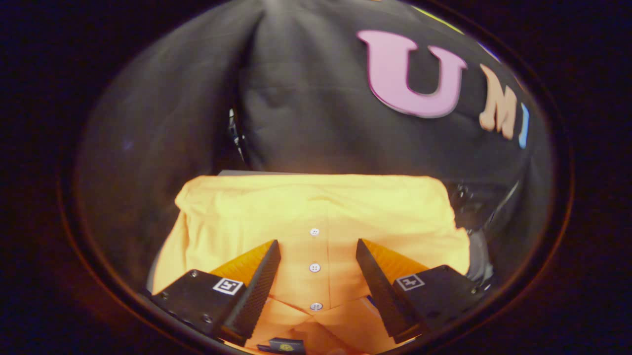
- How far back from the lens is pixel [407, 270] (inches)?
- about 3.3 in
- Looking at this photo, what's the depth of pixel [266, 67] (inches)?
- about 13.1 in
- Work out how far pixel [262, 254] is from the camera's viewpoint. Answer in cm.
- about 12.0 cm
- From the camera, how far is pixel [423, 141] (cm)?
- about 41.7 cm
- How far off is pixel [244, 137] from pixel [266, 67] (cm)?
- about 28.1 cm
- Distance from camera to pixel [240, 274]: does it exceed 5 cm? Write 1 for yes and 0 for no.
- 1
